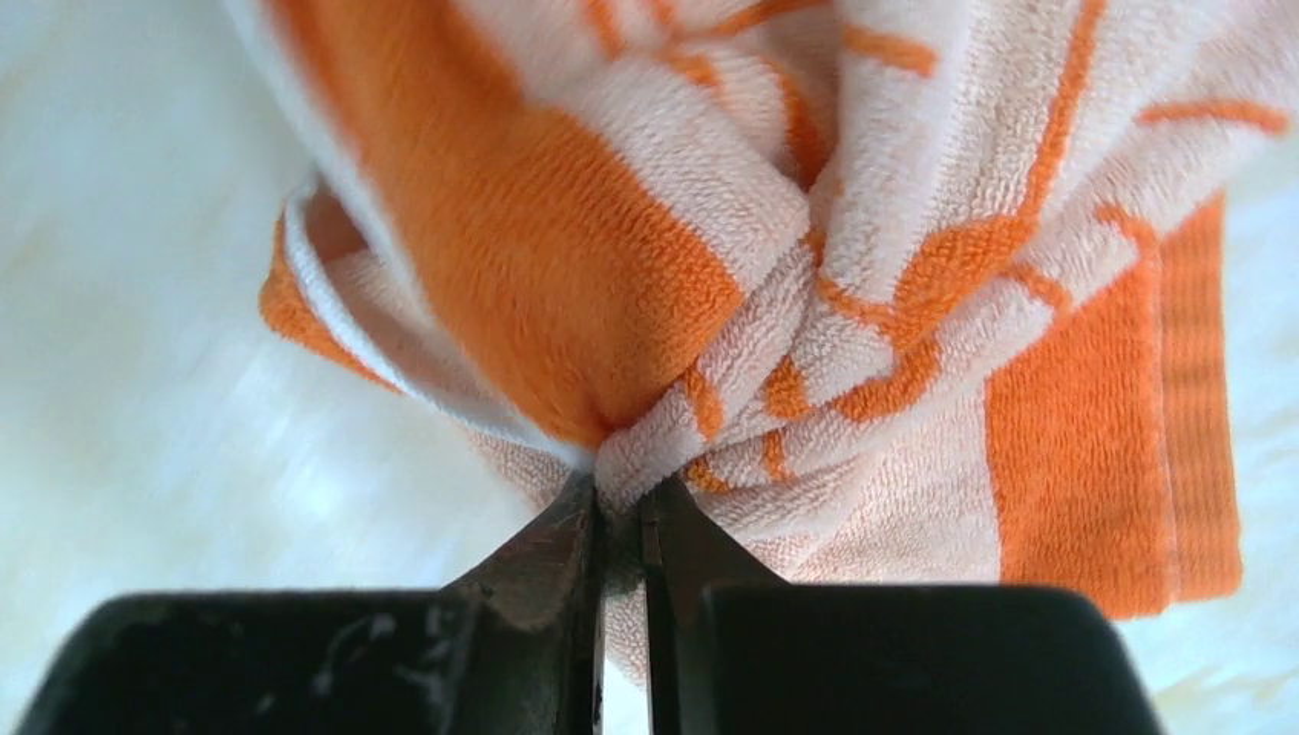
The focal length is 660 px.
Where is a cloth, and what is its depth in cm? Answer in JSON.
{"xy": [919, 308], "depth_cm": 12.5}
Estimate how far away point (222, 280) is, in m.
0.14
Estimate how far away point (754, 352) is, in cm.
11.9
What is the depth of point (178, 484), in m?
0.15
